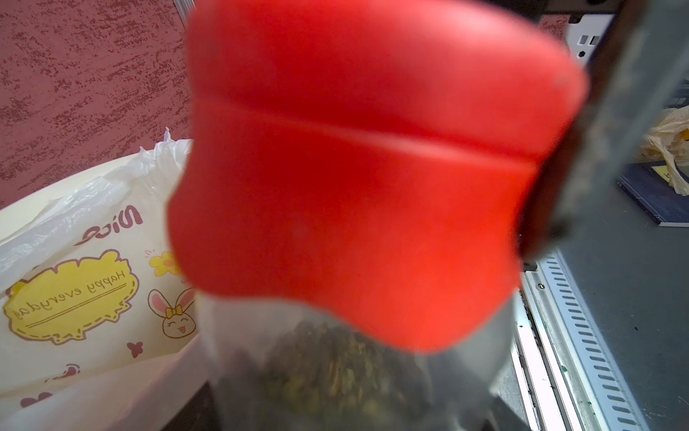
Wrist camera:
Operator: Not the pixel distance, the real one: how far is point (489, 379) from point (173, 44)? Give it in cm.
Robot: The real-world distance between point (489, 379) and point (173, 44) is approximately 83.7 cm.
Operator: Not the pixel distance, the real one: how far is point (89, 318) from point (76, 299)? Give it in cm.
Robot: The real-world distance between point (89, 318) and point (76, 299) is approximately 2.1 cm.
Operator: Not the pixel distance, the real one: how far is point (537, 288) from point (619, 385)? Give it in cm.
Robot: The real-world distance between point (537, 288) and point (619, 385) is approximately 13.9 cm.
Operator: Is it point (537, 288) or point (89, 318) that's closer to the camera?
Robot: Between point (89, 318) and point (537, 288), the nearer to the camera turns out to be point (89, 318).
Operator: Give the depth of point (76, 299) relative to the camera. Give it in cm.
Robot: Relative to the camera, point (76, 299) sits at a depth of 22.5 cm.
